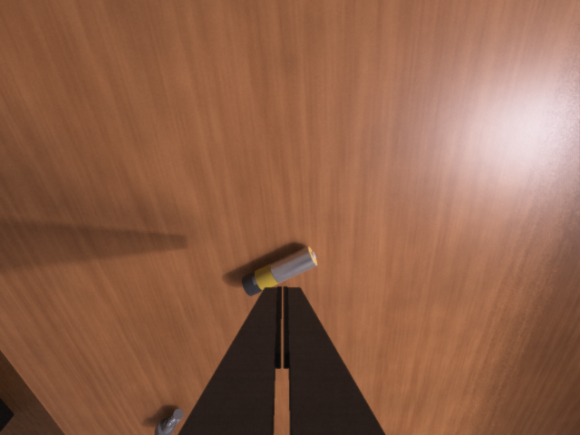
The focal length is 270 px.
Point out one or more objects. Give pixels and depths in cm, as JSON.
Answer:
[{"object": "bolt", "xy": [169, 423], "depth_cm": 24.4}, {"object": "battery", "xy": [279, 271], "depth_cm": 17.5}]

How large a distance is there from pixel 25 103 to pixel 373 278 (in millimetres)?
227

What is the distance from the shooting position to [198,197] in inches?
6.52

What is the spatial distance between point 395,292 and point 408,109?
4.98 inches

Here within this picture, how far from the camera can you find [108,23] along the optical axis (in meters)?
0.127

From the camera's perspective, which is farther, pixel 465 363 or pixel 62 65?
pixel 465 363

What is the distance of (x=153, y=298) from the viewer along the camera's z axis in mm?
198

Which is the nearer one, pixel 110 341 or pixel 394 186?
pixel 394 186

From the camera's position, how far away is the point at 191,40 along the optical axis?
0.131m

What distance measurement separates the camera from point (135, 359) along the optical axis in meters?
0.224

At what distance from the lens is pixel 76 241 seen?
6.92 inches

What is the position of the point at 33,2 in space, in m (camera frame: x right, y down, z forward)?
(-0.115, -0.097, 0.123)

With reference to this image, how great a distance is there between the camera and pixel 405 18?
13.0 centimetres

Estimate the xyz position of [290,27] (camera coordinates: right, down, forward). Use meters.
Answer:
(0.000, -0.090, 0.130)

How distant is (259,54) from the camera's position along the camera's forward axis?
13.5 centimetres

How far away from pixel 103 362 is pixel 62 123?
0.616ft

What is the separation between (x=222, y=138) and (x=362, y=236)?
0.348 feet

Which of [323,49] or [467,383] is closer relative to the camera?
[323,49]
